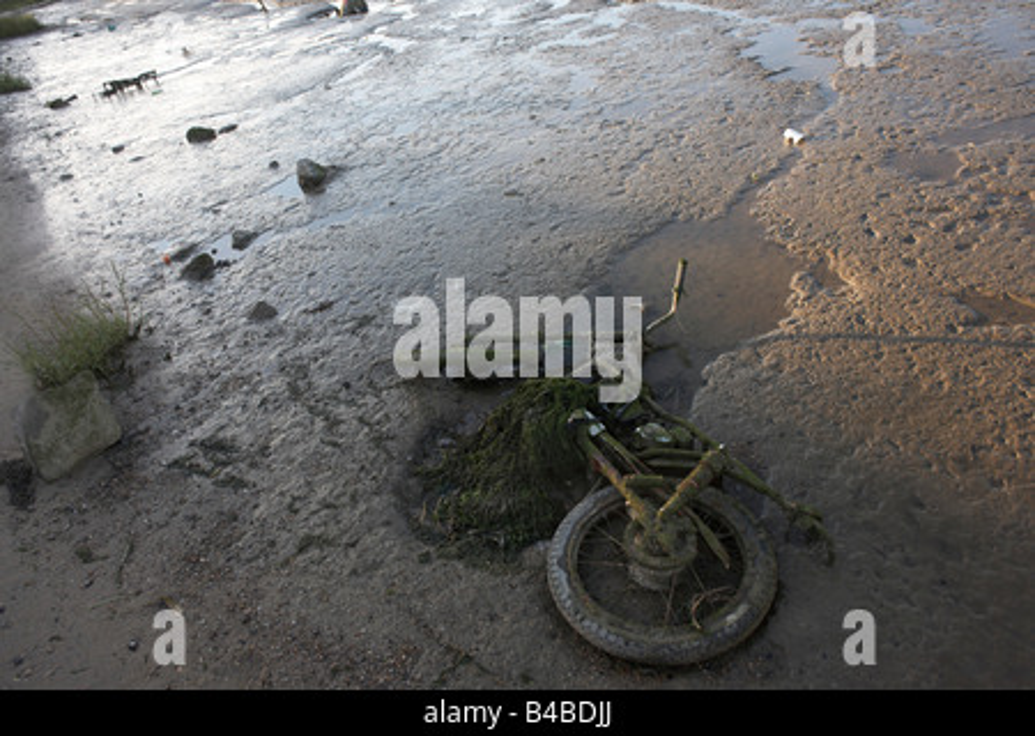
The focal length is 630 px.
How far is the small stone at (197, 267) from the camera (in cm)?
612.5
